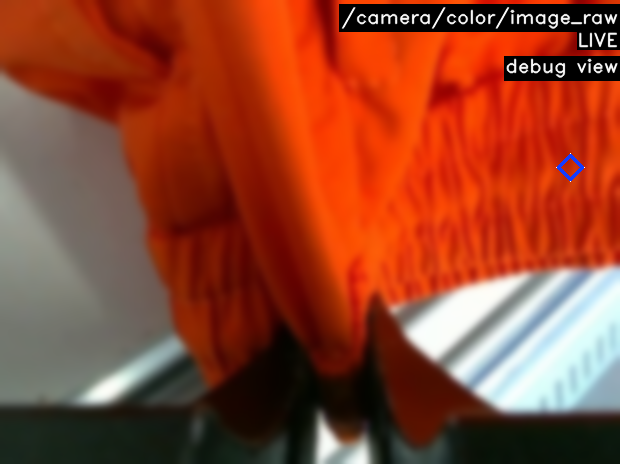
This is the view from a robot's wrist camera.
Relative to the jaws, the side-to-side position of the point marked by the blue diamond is 5 centimetres right.
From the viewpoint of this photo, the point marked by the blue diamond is 13 centimetres away.
